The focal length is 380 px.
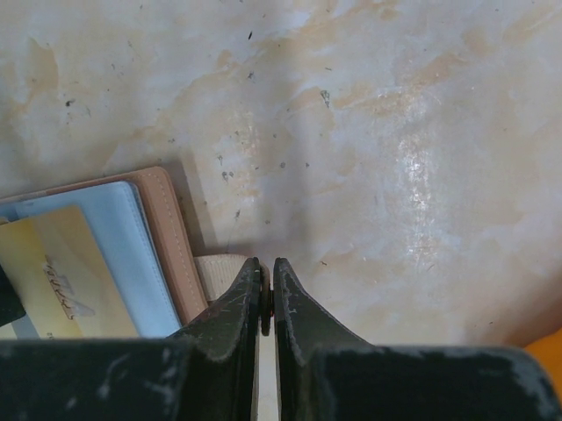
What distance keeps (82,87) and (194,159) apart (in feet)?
0.182

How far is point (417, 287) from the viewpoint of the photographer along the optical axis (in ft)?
0.549

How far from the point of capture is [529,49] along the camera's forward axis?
0.139 m

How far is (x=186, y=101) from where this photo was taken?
155mm

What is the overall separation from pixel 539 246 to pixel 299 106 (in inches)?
4.53

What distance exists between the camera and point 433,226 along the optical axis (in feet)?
0.523

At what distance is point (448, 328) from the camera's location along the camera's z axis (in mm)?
171

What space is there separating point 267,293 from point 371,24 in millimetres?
105

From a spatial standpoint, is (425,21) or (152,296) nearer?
(425,21)

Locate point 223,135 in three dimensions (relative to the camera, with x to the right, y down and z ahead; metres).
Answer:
(-0.024, -0.031, 0.158)

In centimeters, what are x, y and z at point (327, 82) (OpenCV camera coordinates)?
(1.8, -5.0, 14.8)

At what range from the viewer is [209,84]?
15.3cm

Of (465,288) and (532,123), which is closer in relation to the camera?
(532,123)

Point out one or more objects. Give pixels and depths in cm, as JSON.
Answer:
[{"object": "open card holder", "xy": [168, 230], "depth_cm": 15.9}]

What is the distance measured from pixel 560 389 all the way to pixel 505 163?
86 mm

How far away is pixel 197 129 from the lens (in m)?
0.158

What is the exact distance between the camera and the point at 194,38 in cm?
14.9
